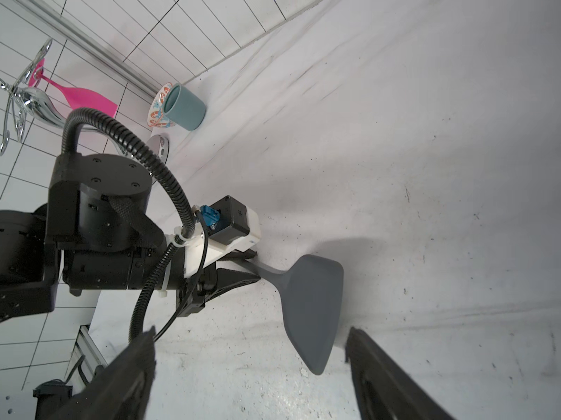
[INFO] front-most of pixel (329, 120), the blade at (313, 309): The blade at (313, 309)
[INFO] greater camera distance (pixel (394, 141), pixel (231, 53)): Pixel (231, 53)
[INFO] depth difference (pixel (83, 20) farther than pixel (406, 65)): 25.6cm
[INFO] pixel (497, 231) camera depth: 20.8cm
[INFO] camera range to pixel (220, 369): 31.1cm
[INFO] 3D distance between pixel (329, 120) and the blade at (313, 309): 22.6cm
